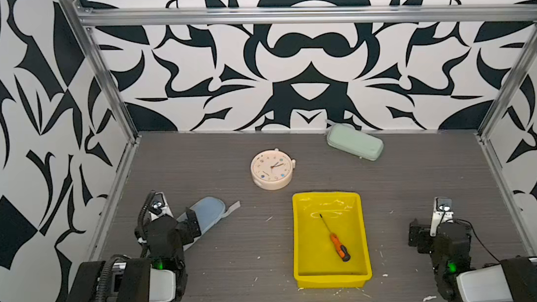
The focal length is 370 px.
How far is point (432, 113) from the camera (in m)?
1.235
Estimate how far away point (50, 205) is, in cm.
87.9
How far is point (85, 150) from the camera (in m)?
1.026
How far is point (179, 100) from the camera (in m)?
1.189
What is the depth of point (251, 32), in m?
1.012
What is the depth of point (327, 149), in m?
1.184
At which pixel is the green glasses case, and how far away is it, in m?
(367, 147), 1.168 m
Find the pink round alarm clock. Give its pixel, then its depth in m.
(272, 169), 1.107 m
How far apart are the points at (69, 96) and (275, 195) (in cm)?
59.8
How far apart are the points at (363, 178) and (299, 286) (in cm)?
40.5
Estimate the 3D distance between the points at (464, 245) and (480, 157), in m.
0.582
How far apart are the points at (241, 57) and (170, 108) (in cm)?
30.5
